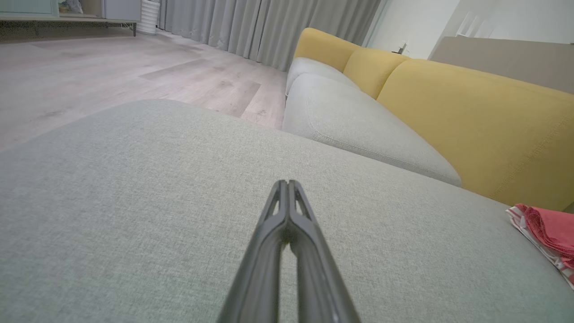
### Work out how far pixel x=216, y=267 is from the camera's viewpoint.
6.3 in.

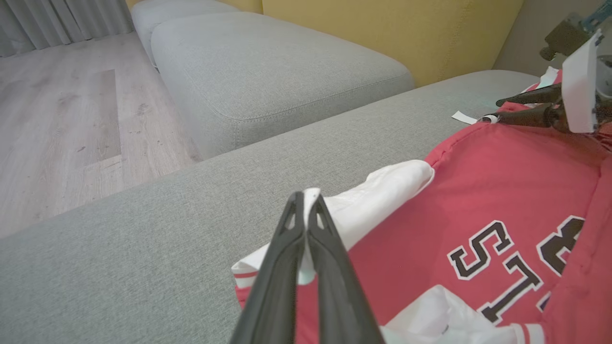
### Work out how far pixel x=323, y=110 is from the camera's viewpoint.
19.4 in.

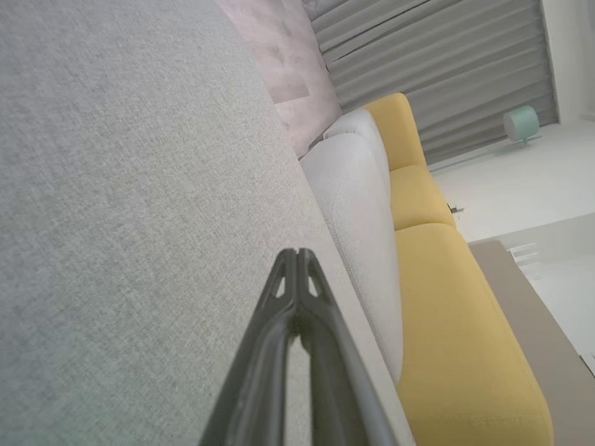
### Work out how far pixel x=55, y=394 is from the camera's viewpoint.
3.9 in.

